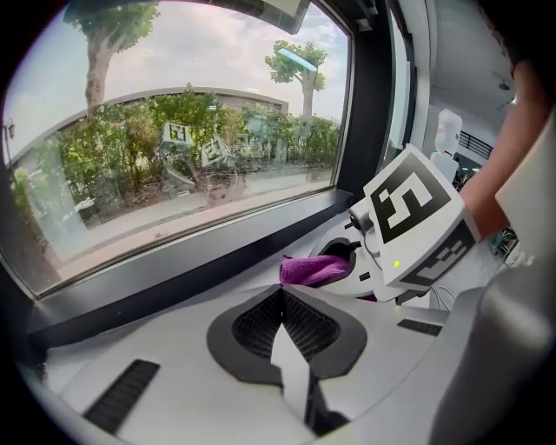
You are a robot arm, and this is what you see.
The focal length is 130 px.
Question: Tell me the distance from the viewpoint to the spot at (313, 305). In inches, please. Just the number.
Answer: 3

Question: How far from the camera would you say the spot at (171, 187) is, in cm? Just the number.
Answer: 16

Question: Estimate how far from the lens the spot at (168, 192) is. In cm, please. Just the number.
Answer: 16

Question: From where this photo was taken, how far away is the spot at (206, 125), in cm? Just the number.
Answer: 15

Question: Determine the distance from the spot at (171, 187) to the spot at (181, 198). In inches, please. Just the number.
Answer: 1

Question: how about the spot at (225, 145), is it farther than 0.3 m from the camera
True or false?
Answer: false

